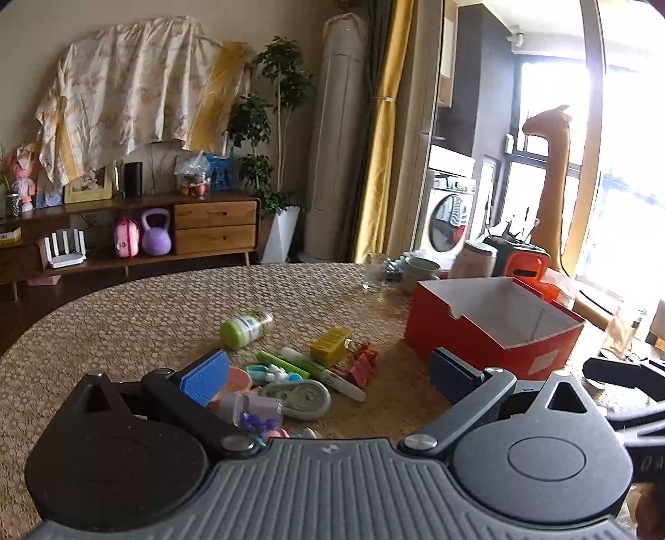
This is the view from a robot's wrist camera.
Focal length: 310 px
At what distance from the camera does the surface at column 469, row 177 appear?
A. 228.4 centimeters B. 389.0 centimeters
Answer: A.
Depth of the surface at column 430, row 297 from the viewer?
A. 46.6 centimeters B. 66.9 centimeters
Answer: A.
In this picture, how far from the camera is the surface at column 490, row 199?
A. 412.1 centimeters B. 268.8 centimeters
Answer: B.
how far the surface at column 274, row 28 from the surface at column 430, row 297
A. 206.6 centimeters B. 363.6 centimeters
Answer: A.
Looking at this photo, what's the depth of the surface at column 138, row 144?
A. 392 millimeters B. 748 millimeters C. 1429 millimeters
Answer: C.
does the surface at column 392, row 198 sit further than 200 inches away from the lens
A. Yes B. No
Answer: B.
